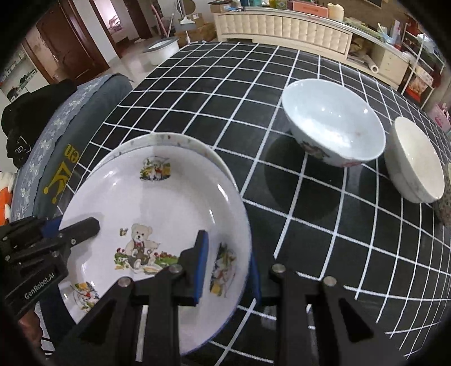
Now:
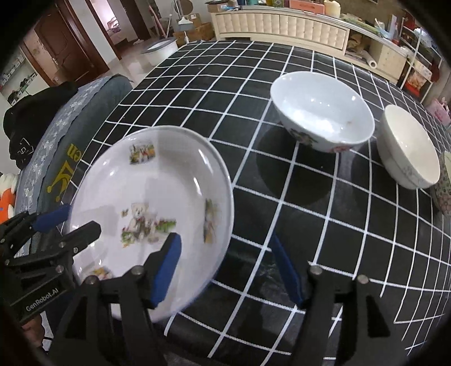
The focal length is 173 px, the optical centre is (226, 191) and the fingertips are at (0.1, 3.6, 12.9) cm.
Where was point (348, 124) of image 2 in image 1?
[357, 136]
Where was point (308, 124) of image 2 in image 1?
[319, 137]
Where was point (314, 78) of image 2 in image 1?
[325, 88]
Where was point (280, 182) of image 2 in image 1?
[288, 196]
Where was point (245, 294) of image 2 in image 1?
[250, 311]
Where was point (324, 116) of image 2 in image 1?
[333, 127]
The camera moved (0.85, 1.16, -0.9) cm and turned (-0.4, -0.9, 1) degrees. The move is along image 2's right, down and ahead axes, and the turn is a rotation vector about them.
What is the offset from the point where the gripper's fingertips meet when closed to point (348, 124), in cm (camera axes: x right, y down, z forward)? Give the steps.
Same point in image 1: (357, 136)
Lens distortion: too large to triangulate
Depth ≈ 15.3 cm
Right of the camera ≈ 14.2 cm
Down from the camera ≈ -7.8 cm
Offset = (right, down, depth) - fingertips = (14.2, -7.8, 15.3) - (0.1, 3.6, 12.9) = (14.1, -11.4, 2.4) cm
Between the fingers? no
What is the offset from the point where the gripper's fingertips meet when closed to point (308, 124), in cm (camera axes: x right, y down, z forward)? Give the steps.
Same point in image 1: (319, 137)
Lens distortion: too large to triangulate
Depth ≈ 17.3 cm
Right of the camera ≈ 9.4 cm
Down from the camera ≈ -7.7 cm
Offset = (right, down, depth) - fingertips = (9.4, -7.7, 17.3) - (0.1, 3.6, 12.9) = (9.3, -11.3, 4.4) cm
Between the fingers? no
